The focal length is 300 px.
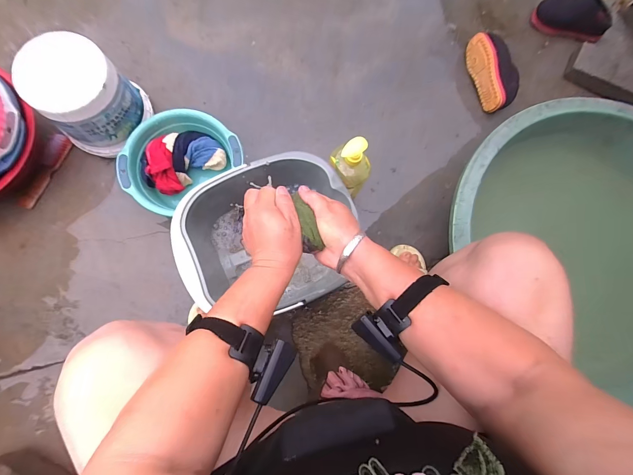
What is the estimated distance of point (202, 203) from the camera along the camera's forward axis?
2.461 feet

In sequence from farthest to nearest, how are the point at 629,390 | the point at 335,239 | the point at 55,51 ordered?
1. the point at 629,390
2. the point at 55,51
3. the point at 335,239

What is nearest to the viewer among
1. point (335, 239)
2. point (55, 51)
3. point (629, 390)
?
point (335, 239)

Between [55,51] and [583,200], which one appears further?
[583,200]

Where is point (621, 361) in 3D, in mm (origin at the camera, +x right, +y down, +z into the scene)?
(791, 321, 783)

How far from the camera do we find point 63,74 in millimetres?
619

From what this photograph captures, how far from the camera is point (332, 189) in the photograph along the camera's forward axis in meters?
0.651

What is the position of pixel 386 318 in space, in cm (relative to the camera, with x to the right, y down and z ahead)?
(8.2, 9.5, 35.3)

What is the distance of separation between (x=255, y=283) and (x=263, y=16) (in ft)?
2.925

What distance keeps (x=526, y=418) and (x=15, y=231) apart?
1.060 metres

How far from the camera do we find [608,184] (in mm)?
793

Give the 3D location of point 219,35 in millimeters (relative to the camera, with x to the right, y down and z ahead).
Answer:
(-279, -584, 875)

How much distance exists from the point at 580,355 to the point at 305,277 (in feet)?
2.773

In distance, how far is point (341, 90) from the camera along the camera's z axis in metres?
0.870

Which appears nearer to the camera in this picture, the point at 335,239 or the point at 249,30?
the point at 335,239

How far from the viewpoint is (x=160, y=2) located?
88.1 centimetres

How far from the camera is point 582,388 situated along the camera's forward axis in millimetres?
249

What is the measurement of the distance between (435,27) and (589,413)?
104.0 cm

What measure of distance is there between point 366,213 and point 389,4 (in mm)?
667

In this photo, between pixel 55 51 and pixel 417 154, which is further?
pixel 417 154

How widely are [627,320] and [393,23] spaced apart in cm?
101.3

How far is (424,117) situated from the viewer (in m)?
0.860

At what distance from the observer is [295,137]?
84.9cm
